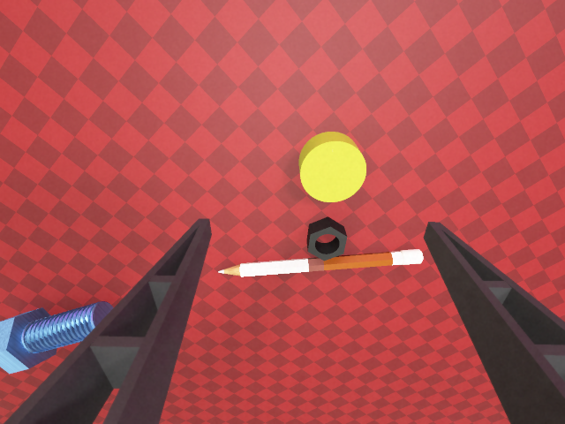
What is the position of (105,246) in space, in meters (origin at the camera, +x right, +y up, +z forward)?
(-0.100, -0.020, 0.180)

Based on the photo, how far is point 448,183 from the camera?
16.0cm

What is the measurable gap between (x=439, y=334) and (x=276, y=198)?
0.499ft

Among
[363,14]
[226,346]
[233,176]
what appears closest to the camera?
[363,14]

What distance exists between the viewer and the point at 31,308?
0.671 ft

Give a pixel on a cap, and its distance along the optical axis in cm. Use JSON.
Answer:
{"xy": [331, 167], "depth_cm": 14.0}

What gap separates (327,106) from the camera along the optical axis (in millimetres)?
141

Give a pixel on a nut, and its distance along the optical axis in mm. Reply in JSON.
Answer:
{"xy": [330, 246], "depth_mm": 174}

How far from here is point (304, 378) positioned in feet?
0.795

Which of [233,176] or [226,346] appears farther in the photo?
[226,346]

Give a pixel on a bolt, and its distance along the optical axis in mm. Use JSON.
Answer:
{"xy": [45, 334], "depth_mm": 183}

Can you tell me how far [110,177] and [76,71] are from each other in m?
0.048

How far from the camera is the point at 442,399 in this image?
0.257 meters

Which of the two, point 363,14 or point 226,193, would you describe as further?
point 226,193

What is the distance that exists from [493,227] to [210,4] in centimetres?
17.6

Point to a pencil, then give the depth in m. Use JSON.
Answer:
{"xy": [327, 264], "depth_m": 0.177}

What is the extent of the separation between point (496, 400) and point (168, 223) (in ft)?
0.952

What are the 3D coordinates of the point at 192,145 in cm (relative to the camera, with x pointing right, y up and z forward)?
(-4.3, 3.2, 15.0)

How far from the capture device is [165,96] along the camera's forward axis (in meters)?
0.139

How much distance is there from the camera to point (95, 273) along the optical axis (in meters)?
0.190

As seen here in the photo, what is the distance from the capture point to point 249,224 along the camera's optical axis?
0.566 feet
